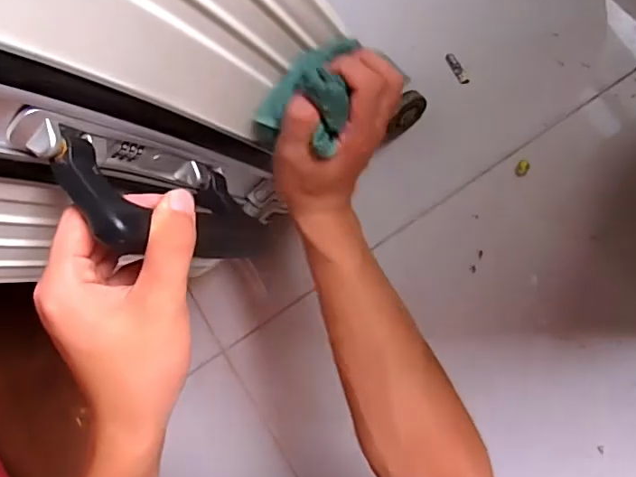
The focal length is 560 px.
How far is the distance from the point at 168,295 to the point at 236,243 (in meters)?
0.460

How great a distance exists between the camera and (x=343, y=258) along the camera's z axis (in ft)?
1.294

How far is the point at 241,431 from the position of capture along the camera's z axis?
2.179ft

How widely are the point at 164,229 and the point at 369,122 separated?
178mm

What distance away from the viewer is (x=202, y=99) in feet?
1.106

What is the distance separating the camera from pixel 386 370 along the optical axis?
37.1 cm

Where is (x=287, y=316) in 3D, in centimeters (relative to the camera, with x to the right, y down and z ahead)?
(-3.8, 9.6, 67.6)

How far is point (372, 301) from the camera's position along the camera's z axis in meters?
0.389

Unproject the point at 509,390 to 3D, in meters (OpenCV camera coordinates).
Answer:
(0.216, 0.160, 0.571)

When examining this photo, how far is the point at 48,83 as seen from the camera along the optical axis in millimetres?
226

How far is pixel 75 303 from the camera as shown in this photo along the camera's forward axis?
0.230 metres

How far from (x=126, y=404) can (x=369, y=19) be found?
0.570 m

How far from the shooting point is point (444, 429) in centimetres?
35.0

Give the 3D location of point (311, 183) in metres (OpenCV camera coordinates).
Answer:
(-0.004, -0.039, 0.384)

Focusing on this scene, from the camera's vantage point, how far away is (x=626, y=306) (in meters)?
0.543
